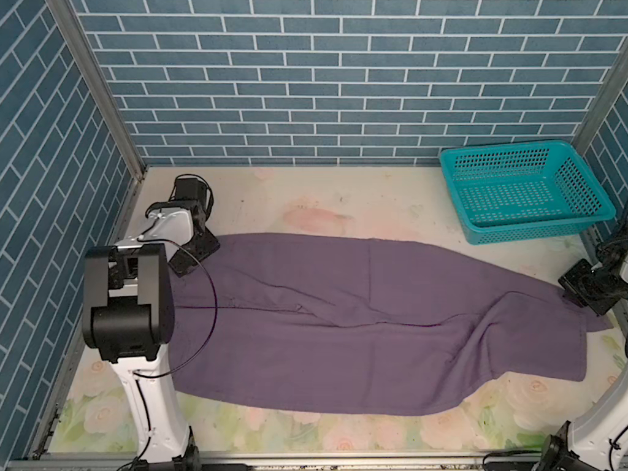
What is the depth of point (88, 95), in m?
1.042
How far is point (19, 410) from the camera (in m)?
0.805
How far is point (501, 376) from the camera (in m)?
0.871
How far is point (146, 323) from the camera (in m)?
0.543
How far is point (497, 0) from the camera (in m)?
0.917
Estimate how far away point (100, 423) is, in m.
0.820
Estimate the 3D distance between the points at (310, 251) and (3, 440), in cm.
65.2
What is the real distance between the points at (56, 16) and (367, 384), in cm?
95.1
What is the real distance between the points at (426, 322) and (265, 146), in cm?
62.4
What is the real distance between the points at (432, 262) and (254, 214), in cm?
44.7
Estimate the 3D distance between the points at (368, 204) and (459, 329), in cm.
38.7
